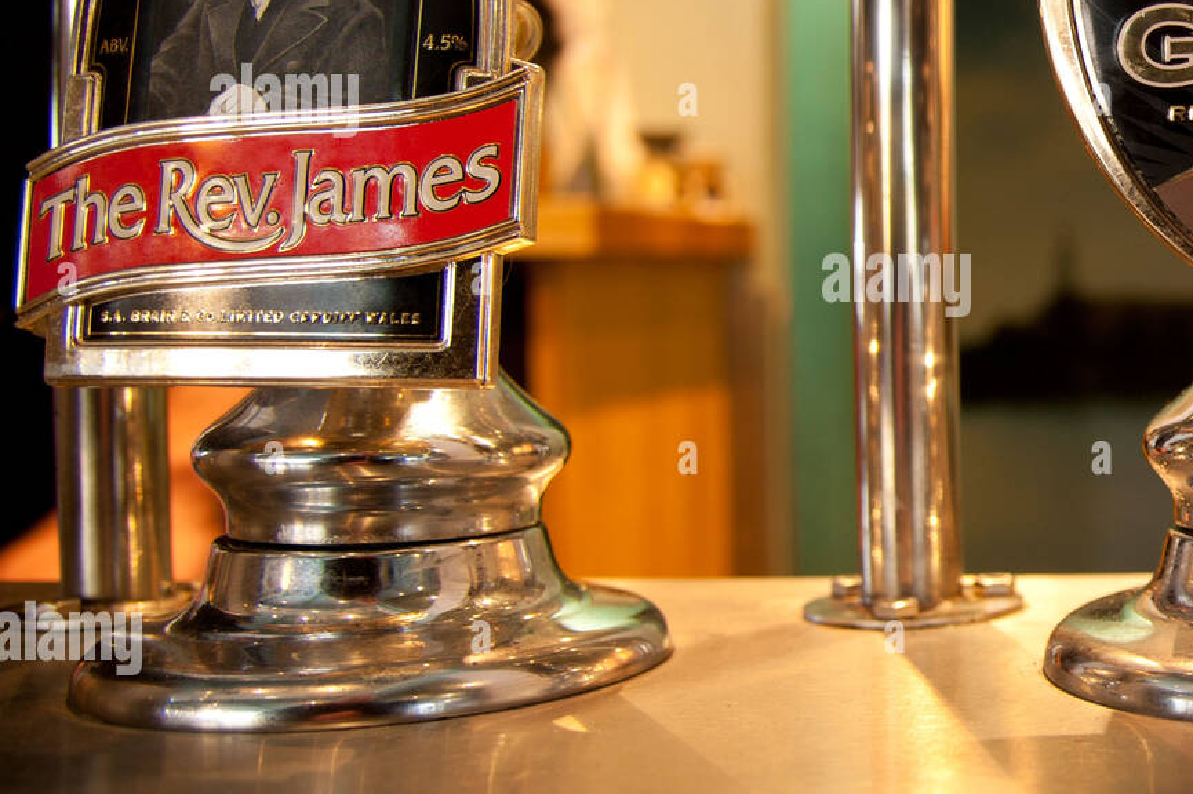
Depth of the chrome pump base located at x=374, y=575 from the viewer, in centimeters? 41.9 cm, roughly.
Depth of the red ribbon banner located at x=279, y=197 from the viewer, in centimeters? 40.9 cm, roughly.
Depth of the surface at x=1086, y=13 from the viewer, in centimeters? 41.2 cm, roughly.
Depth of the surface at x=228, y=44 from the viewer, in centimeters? 42.2 cm, roughly.
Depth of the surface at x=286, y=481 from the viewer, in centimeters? 41.6 cm, roughly.
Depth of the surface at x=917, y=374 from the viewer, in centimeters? 47.4 cm, roughly.
